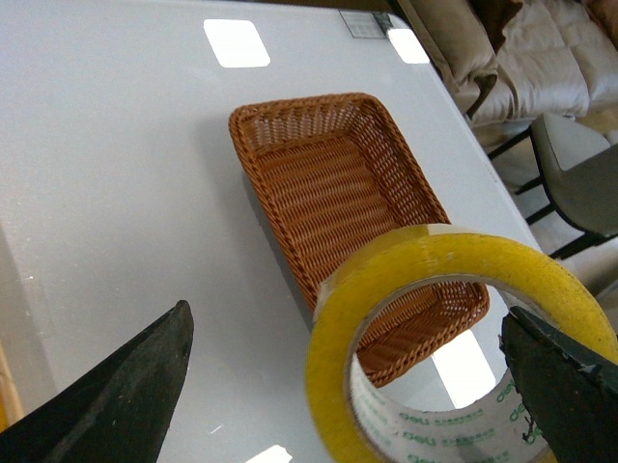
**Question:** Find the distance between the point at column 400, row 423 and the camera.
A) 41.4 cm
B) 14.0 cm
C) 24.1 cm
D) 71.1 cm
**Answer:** B)

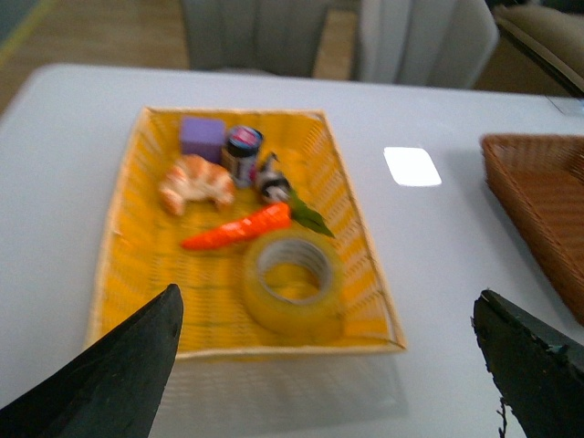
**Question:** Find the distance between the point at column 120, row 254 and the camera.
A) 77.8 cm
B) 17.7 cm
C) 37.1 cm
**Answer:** C)

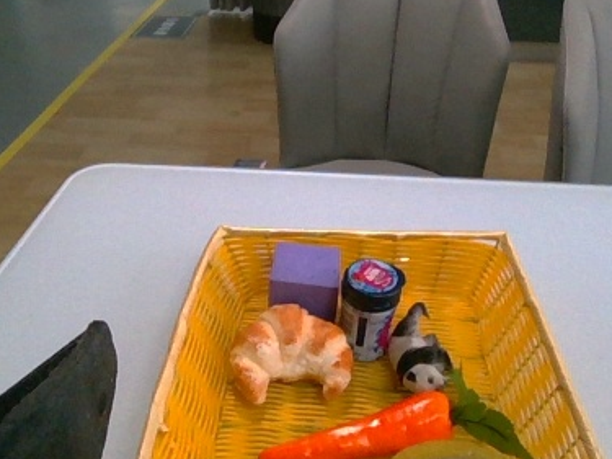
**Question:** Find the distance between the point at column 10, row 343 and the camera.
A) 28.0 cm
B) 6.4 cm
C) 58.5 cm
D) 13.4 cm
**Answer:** C)

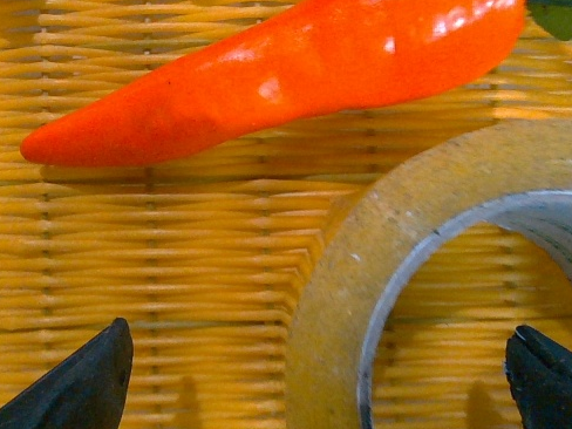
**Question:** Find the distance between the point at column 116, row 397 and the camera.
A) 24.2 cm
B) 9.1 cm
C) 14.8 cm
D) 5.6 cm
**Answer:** B)

